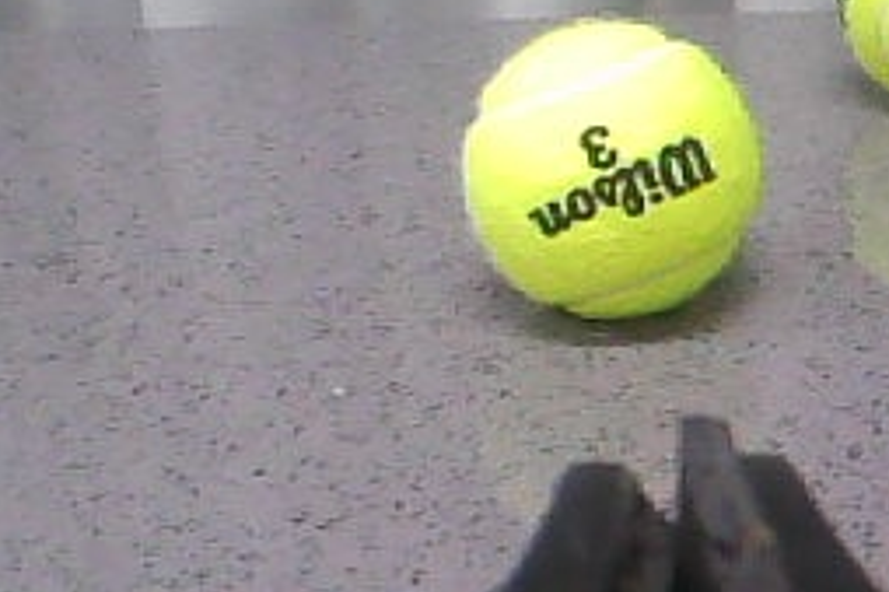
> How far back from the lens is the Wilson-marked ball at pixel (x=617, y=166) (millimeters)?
365
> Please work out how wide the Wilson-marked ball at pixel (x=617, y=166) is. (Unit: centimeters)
6.6
